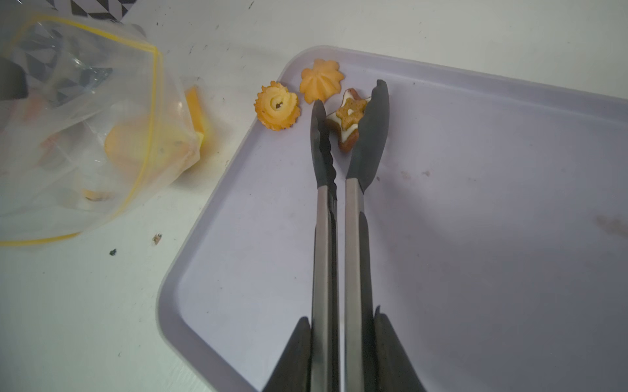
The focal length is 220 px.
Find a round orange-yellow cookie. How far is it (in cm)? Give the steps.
Pixel: (278, 110)
Edge pixels: (257, 94), (295, 120)
Span in the image = √((295 − 257)² + (120 − 94)²) = 46 px
Actual span ≈ 4.4 cm
Distance = focal length × actual span ÷ span in the image = 220 × 4.4 ÷ 46 = 21.0 cm
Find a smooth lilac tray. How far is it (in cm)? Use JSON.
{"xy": [496, 199], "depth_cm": 15.1}
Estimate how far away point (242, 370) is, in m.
0.156
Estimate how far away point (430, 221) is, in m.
0.156
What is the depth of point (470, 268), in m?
0.142
